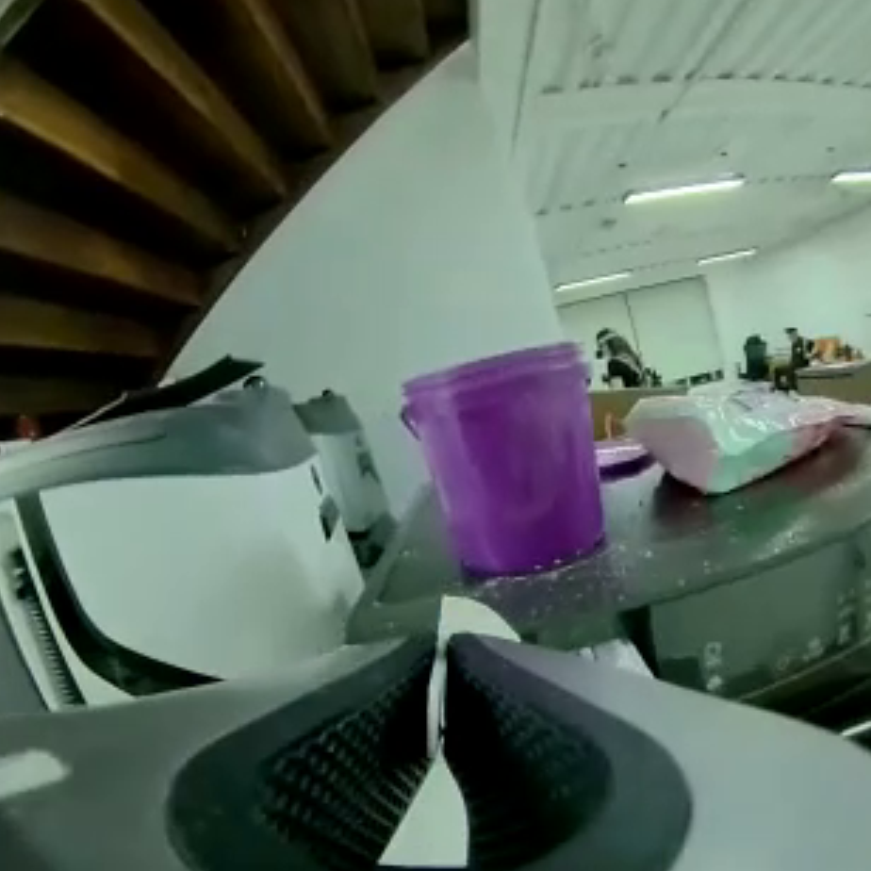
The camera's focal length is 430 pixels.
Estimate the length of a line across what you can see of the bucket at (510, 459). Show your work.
True span ~ 12.5 cm
Opposite edges: (438, 482), (592, 446)
Apparent span = sqrt((592 - 438)**2 + (482 - 446)**2) = 158 px
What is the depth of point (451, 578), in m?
0.337
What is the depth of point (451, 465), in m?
0.334
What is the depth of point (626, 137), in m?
2.582
